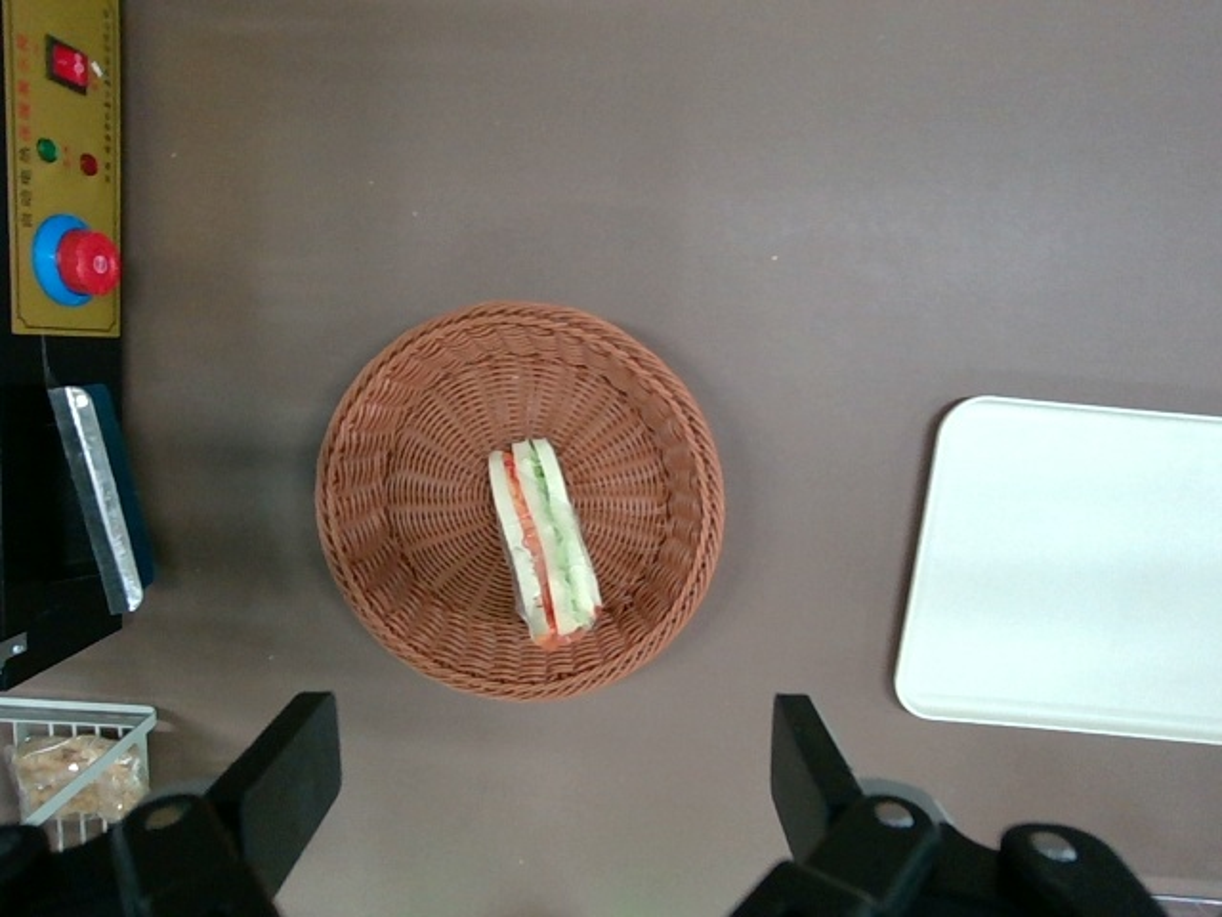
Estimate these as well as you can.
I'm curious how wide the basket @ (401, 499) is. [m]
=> 0.289 m
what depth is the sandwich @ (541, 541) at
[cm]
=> 50.0 cm
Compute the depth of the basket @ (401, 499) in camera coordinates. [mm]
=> 572 mm
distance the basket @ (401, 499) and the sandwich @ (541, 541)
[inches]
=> 5.4 in
